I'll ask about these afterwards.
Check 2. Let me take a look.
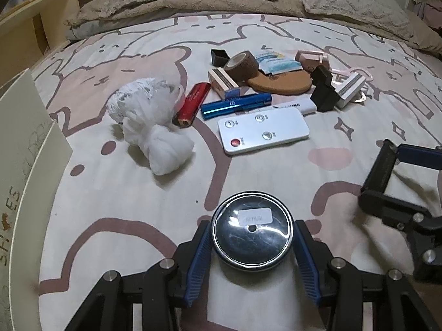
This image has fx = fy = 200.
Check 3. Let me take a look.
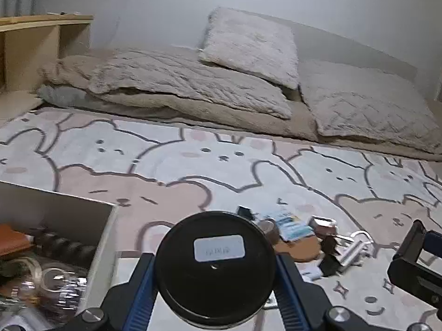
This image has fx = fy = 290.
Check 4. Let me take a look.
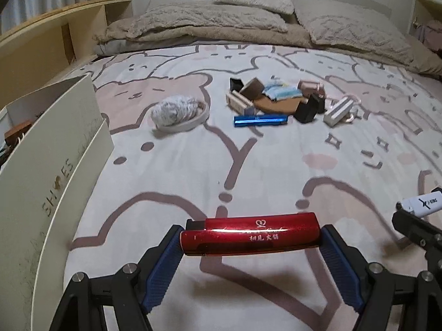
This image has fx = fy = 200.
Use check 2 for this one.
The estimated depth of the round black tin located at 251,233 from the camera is 10.7 centimetres.
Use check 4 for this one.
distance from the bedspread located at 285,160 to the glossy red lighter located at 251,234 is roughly 14.6 centimetres
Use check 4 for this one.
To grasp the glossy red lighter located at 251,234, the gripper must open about 2.2 centimetres.
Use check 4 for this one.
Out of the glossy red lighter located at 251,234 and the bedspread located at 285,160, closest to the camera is the glossy red lighter.
